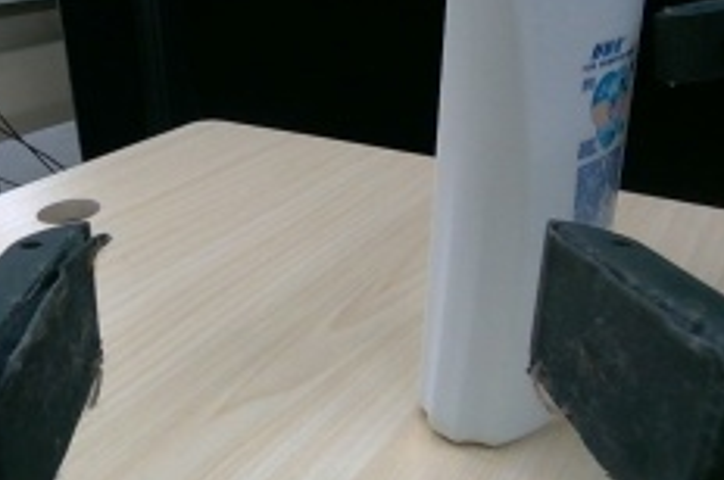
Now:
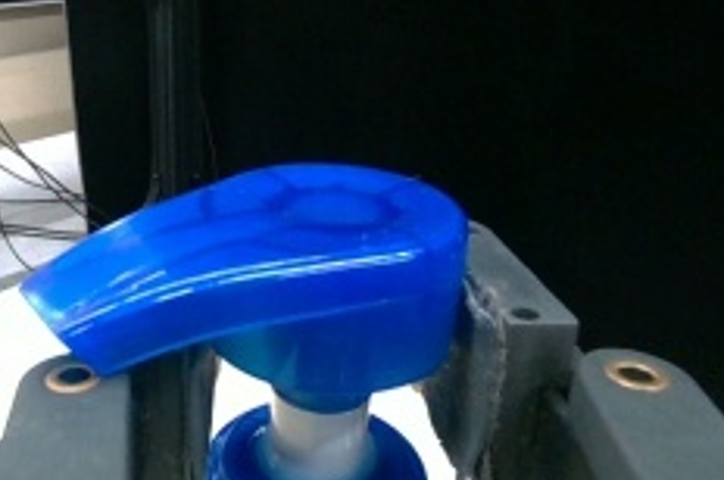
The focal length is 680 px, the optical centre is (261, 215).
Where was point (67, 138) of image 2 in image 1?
[63, 128]
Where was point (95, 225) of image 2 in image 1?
hidden
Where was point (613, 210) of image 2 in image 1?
hidden
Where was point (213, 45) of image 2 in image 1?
[196, 14]
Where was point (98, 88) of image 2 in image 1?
[93, 65]
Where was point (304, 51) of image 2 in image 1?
[283, 5]
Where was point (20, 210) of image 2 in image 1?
hidden
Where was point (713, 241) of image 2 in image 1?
[663, 104]
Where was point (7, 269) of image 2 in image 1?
hidden
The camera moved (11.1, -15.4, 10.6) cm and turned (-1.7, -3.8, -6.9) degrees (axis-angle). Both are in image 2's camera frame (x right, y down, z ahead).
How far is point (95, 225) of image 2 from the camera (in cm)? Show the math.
In image 1: hidden, so can't triangulate
Depth ≈ 160.1 cm
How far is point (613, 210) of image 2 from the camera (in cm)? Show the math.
In image 1: hidden, so can't triangulate
Depth ≈ 94.9 cm
